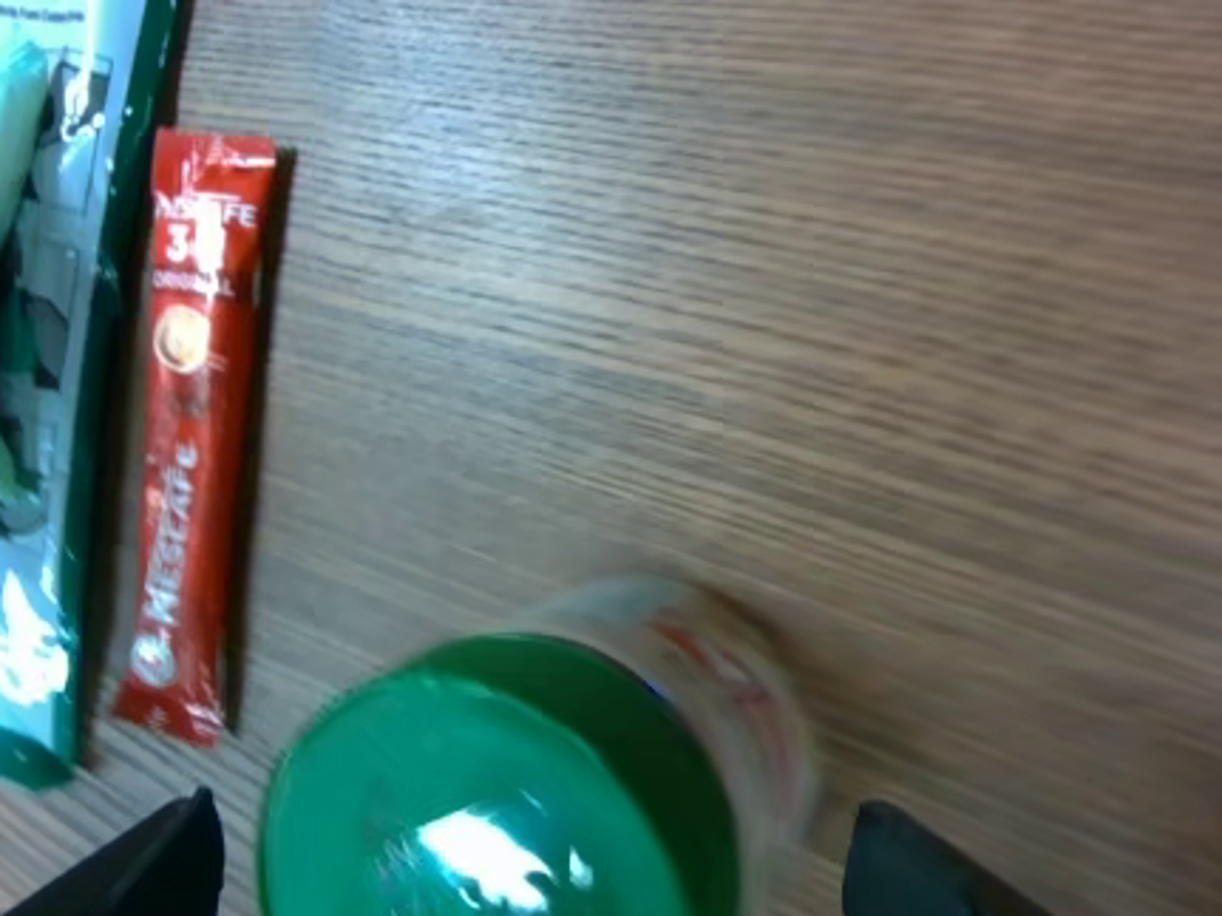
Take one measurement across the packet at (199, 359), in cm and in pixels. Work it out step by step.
Physical span ≈ 15.2 cm
Edges: (171, 734), (216, 137)
Apparent span = √((216 - 171)² + (734 - 137)²) = 599 px
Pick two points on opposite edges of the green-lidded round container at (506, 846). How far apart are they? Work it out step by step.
Physical span ≈ 6.5 cm
Edges: (262, 818), (747, 818)
Apparent span = 747 - 262 = 485 px
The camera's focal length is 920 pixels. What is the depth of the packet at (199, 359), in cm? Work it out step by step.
Distance = focal length × physical span / apparent span = 920 × 15.2 / 599 = 23.3 cm
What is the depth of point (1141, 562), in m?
0.15
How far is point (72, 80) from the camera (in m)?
0.23
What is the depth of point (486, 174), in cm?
19.9
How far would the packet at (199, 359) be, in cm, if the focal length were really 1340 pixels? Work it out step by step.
Distance = focal length × physical span / apparent span = 1340 × 15.2 / 599 = 34.0 cm
